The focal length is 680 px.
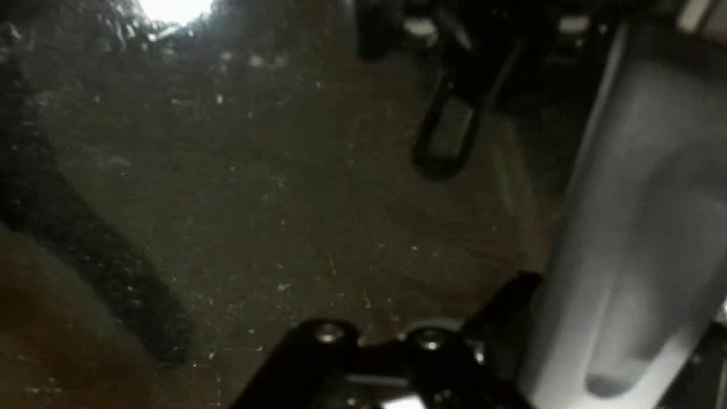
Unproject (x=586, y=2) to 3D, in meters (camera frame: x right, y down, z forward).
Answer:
(0.060, -0.055, 0.182)

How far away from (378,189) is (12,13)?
109 mm

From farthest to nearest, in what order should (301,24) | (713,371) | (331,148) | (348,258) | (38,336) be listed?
1. (38,336)
2. (348,258)
3. (331,148)
4. (301,24)
5. (713,371)

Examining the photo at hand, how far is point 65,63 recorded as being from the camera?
20.3 cm

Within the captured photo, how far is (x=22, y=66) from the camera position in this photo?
0.204 metres

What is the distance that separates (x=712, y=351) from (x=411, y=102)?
0.363 ft

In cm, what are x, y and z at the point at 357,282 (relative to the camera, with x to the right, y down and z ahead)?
(-0.2, 2.8, 24.2)

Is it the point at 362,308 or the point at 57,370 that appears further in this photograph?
the point at 57,370

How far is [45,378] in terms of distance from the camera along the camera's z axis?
10.88 inches

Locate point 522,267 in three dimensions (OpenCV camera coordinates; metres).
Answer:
(0.056, 0.022, 0.235)

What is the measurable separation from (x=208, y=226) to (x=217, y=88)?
0.050 m

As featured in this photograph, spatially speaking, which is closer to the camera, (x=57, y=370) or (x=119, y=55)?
(x=119, y=55)

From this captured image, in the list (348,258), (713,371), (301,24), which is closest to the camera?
(713,371)

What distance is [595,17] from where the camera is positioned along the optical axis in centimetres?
18.5

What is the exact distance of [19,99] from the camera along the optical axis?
0.210 m

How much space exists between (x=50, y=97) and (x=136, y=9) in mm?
39

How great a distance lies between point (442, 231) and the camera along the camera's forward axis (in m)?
0.228

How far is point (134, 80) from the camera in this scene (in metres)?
0.204

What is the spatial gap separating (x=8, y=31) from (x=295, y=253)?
0.102 metres

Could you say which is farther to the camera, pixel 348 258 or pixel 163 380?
pixel 163 380

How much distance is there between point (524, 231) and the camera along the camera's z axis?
0.226 m

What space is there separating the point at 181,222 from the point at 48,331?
75 millimetres

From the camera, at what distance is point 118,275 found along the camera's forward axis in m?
0.245
